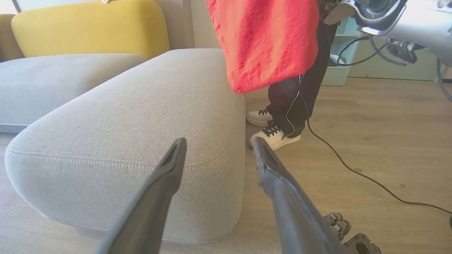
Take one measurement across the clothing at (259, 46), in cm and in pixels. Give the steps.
Real size ≈ 13.6 cm
Edge pixels: (221, 46), (317, 46)
Size in pixels = 317 − 221 = 96 px
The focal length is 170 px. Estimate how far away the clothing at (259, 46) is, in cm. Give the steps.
Distance from the camera = focal length × real size / size in pixels = 170 × 13.6 / 96 = 24.1 cm
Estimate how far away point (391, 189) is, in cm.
66.5
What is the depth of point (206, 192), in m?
0.326
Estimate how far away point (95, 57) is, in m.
0.959
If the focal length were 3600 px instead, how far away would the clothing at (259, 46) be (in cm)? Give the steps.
Distance from the camera = focal length × real size / size in pixels = 3600 × 13.6 / 96 = 510.0 cm
